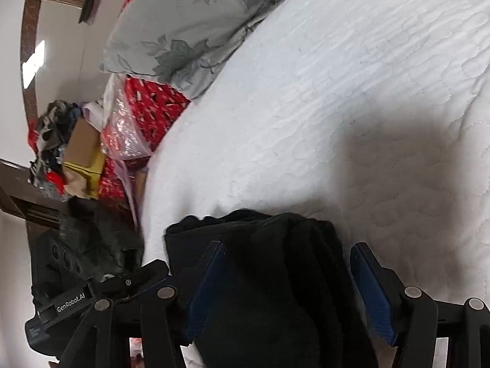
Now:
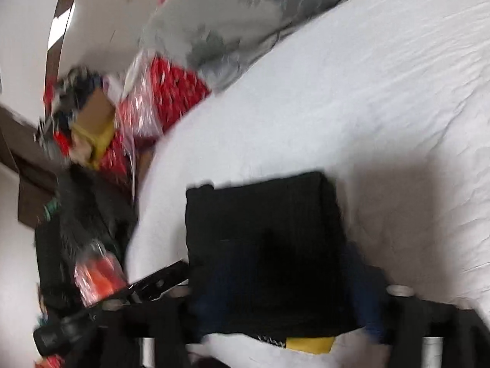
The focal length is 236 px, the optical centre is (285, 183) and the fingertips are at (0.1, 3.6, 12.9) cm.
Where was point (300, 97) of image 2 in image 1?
[283, 94]
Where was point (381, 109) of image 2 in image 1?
[378, 98]
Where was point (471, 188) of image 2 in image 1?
out of view
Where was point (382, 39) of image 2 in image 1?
[362, 12]
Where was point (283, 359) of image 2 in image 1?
out of view
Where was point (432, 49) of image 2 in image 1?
[426, 15]
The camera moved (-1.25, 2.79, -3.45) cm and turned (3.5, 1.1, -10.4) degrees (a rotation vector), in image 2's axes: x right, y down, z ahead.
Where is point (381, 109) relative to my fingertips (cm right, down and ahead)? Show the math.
Same point in image 1: (378, 98)
Lens distortion: too large to triangulate
Depth: about 19.1 cm
Right of the camera: about 8.5 cm
Down from the camera: about -6.6 cm
From the fingertips = (right, down, depth) - fingertips = (8.5, -6.6, 19.1) - (0.1, 3.6, 12.9) = (8.4, -10.2, 6.2) cm
Would closing now pinch that exact spot? no
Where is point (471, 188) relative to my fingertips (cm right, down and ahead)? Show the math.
Same point in image 1: out of view, so can't triangulate
Depth: about 11.9 cm
Right of the camera: about 12.1 cm
Down from the camera: about 0.3 cm
From the fingertips = (right, down, depth) - fingertips = (12.1, 0.3, 11.9) - (0.1, 3.6, 12.9) = (12.0, -3.3, -1.0) cm
Would closing now pinch that exact spot? no
